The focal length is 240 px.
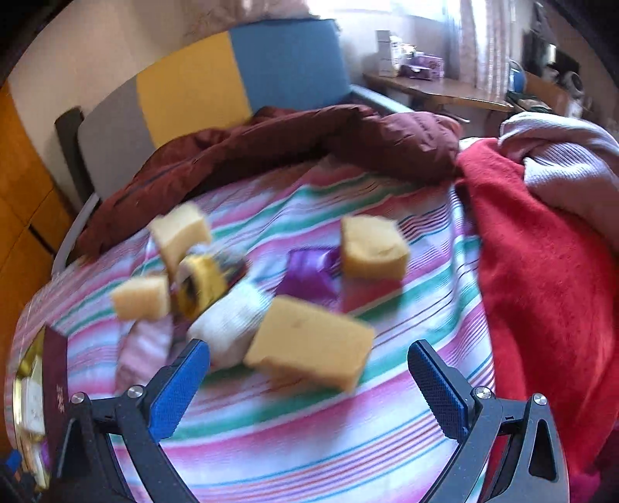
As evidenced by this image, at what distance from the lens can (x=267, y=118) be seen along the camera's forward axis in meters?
0.602

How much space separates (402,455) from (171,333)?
0.732ft

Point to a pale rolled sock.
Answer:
[232, 321]

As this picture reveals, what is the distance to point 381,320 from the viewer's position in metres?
0.196

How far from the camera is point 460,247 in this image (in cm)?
20.0

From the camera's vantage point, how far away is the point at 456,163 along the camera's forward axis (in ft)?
0.835

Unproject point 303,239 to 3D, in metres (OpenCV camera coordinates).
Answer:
(-0.006, -0.035, 0.262)

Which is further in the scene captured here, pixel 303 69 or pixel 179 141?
pixel 303 69

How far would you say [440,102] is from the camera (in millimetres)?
532

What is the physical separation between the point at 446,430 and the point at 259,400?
14.6 cm

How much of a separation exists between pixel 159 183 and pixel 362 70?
105.0 centimetres

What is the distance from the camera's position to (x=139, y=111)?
1.784 ft

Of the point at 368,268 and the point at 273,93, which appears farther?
the point at 273,93

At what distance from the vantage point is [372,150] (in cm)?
27.4

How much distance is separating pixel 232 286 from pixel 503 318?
0.241 metres

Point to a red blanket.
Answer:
(542,271)

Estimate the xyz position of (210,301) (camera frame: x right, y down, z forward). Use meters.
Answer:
(-0.086, 0.027, 0.195)

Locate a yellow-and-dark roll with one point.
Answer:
[201, 283]

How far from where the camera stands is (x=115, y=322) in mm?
242
